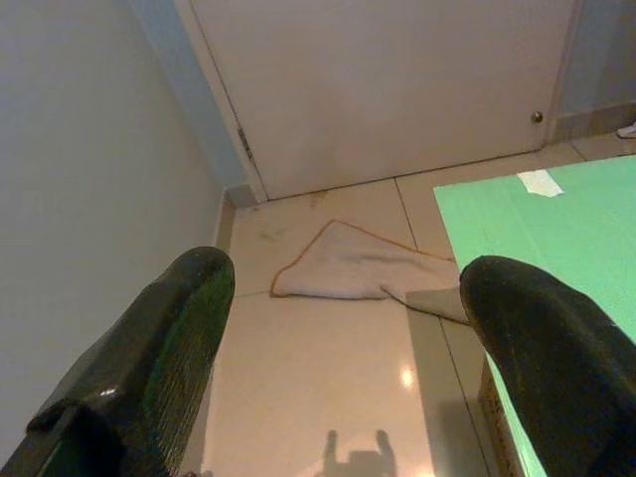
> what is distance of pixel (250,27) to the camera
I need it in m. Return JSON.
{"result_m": 0.903}
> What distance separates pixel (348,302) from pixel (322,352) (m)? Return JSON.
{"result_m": 0.130}
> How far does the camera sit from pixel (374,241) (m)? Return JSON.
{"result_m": 1.037}
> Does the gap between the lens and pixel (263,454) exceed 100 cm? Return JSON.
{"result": false}
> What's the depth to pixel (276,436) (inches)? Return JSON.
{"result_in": 30.6}
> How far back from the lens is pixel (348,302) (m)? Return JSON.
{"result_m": 0.932}
